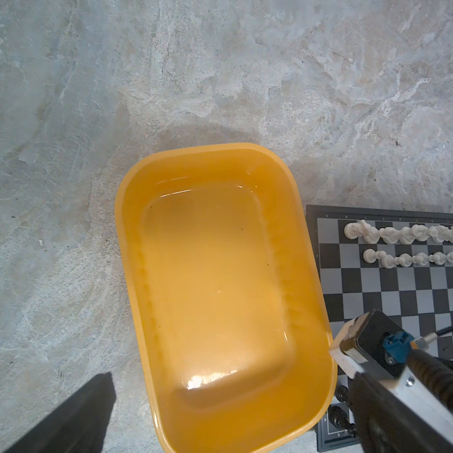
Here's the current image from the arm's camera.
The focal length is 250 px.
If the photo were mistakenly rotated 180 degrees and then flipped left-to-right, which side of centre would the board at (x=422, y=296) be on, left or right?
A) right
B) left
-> A
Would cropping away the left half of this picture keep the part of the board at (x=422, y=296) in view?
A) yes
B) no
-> A
